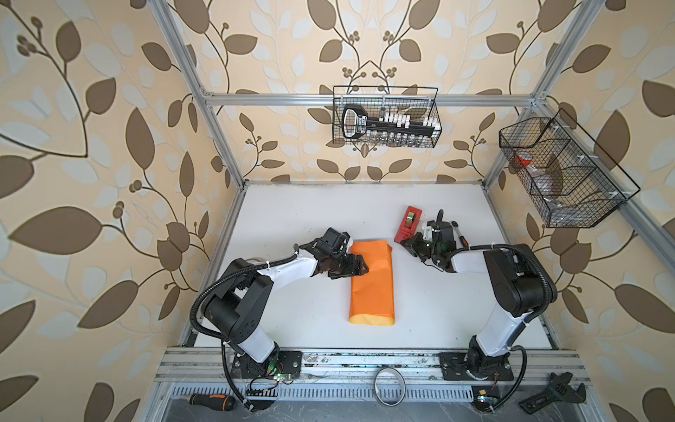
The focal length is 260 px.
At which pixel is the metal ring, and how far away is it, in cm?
(403, 378), 74.2 cm
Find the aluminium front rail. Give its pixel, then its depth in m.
(342, 375), 0.742 m
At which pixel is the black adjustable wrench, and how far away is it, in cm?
(560, 389), 70.7 cm
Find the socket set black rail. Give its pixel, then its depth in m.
(356, 123), 0.858 m
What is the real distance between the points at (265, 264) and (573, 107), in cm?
99.2
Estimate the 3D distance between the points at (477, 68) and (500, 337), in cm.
81.5
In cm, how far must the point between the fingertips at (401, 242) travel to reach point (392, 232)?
7.5
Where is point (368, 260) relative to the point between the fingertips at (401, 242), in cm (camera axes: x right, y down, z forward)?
-13.3, 5.0, -9.1
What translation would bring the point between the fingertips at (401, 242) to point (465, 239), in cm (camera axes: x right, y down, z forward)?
26.0, -1.0, 3.2
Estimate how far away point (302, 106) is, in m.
0.97
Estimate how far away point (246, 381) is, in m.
0.73
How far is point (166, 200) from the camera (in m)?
0.78
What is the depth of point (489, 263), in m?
0.54
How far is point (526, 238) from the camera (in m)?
1.00
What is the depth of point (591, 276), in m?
0.74
